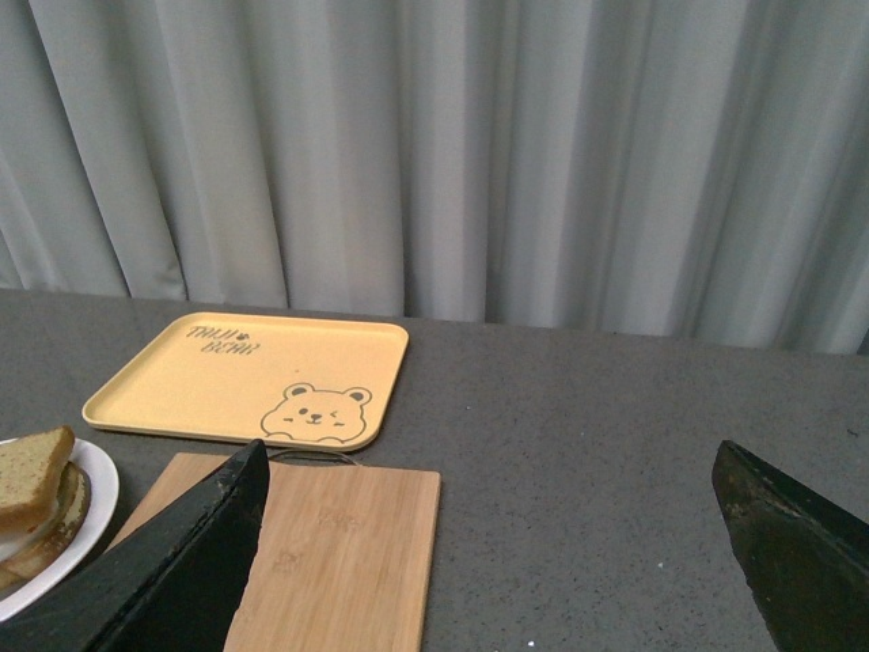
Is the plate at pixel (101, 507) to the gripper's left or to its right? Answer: left
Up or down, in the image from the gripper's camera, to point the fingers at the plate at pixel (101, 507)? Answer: down
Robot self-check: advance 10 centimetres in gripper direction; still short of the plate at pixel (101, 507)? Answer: yes
